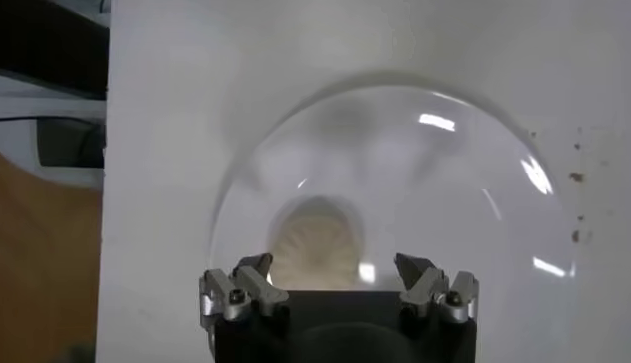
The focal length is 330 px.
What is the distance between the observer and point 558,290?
0.971 ft

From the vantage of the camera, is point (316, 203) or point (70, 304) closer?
point (316, 203)

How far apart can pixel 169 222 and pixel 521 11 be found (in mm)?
385

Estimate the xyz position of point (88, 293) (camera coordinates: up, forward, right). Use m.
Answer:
(-0.356, 1.038, -0.722)

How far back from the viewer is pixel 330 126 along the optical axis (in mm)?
287

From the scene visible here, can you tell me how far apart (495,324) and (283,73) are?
12.04 inches

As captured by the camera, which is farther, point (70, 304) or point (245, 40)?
point (70, 304)

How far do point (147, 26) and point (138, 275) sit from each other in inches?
9.01

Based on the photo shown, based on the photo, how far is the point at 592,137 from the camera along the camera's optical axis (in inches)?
12.13

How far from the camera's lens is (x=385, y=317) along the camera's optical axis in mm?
146

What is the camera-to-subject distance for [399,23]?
0.999 feet

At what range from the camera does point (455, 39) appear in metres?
0.305

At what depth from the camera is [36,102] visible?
789 mm

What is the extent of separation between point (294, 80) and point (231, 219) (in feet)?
0.452

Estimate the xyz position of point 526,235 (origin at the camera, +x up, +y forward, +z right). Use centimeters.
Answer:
(-5.0, 29.8, 19.5)

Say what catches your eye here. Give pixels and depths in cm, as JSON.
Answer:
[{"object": "baozi", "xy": [317, 242], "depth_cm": 29.2}]

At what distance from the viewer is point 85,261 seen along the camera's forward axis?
40.75 inches
